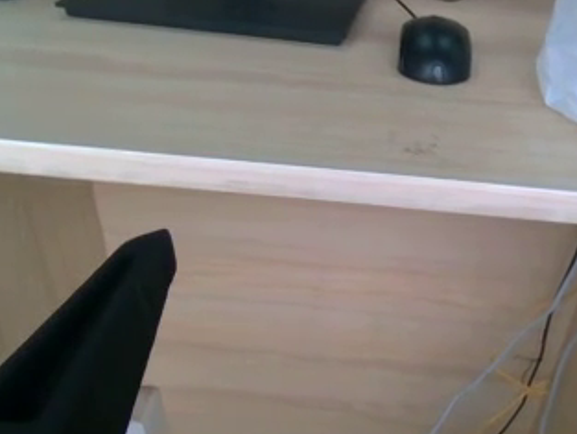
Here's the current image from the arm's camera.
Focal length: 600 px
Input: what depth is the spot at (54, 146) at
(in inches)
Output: 12.6
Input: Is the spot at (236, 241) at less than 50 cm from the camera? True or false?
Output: false
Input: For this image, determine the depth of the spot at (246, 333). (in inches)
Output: 37.9
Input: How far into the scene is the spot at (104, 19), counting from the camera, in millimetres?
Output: 487
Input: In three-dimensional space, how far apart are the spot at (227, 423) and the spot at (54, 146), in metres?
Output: 0.871
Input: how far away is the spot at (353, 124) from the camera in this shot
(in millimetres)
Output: 345
